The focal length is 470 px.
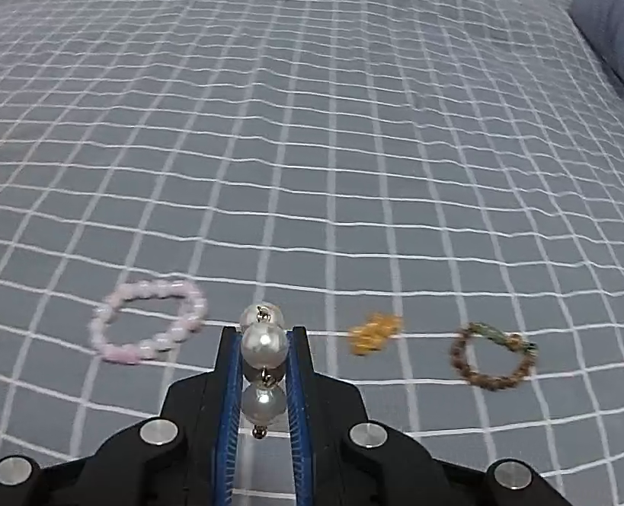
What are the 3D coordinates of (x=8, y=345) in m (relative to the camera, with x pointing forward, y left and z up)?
(0.255, 0.195, -0.063)

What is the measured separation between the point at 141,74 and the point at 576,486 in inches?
23.86

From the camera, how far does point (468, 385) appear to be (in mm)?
289

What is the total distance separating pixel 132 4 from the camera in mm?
683

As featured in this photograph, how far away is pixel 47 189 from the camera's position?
36.1 centimetres

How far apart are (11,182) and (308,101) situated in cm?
33.3

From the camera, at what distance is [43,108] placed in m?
0.46

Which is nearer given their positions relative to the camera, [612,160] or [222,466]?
[222,466]

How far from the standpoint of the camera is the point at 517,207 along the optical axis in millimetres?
437

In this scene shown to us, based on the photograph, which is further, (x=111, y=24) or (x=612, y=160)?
(x=111, y=24)

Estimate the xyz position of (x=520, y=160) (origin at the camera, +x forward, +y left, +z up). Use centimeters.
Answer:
(50.5, -24.5, 10.5)

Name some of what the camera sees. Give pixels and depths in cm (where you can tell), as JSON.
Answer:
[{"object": "grey checked bedspread", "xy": [331, 112], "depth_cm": 51.4}, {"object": "pink bead bracelet", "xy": [149, 319]}, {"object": "brown bead bracelet", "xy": [491, 355]}]

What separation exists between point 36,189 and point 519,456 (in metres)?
0.43

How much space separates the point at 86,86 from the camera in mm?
494

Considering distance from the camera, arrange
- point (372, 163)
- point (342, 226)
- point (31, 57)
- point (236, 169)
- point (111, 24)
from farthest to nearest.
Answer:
point (111, 24) → point (31, 57) → point (372, 163) → point (236, 169) → point (342, 226)

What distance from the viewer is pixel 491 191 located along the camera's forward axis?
17.73 inches

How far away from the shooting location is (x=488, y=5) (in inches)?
31.66

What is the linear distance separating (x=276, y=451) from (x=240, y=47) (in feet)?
1.75
